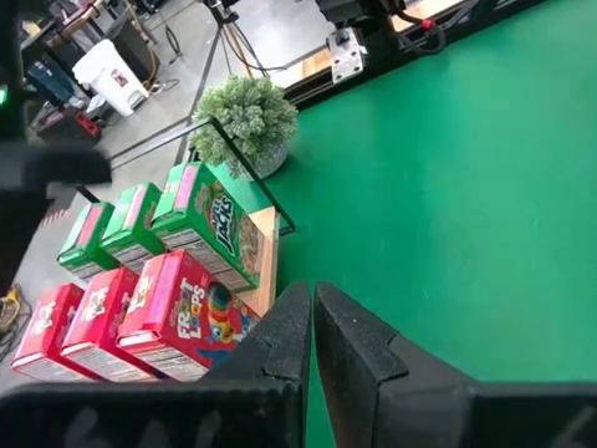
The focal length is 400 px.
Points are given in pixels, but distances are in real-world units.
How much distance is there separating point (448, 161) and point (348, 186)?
0.12 meters

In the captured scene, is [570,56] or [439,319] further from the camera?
[570,56]

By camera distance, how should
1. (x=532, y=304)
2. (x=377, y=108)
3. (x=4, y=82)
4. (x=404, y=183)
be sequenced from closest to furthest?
(x=4, y=82), (x=532, y=304), (x=404, y=183), (x=377, y=108)

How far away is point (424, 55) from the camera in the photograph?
0.60 meters

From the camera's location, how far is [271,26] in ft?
11.08

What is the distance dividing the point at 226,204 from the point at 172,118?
3.02 metres

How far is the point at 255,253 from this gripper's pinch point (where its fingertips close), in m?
0.32

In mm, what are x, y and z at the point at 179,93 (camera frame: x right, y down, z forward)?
(-1020, -1111, 3393)

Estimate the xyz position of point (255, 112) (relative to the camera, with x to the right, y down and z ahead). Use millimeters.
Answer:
(-55, -140, 506)

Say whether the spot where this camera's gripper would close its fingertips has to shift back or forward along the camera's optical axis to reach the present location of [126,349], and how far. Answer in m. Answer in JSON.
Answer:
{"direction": "forward", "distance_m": 0.160}

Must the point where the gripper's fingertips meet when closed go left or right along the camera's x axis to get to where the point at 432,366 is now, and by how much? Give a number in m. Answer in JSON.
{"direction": "right", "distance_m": 0.017}

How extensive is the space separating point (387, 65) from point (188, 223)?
1.440ft

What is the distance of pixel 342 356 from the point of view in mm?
74

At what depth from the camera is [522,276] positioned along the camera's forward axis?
340 mm

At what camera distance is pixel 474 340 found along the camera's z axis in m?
0.33

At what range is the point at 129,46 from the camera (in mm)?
3755

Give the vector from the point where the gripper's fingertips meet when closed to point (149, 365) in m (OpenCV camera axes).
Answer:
(-0.119, 0.089, 0.193)

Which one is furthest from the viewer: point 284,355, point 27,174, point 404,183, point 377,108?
point 377,108

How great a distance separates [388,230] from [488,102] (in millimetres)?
203

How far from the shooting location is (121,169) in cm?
307.4

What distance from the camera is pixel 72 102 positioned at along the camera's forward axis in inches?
149.05

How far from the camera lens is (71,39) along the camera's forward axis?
3706 millimetres

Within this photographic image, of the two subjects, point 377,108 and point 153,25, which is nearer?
point 377,108

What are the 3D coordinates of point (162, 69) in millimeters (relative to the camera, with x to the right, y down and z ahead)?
(-1427, -1617, 4128)

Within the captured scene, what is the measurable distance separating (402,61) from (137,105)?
3.61 m

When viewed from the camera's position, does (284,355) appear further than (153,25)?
No

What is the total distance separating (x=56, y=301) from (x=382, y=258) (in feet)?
1.01
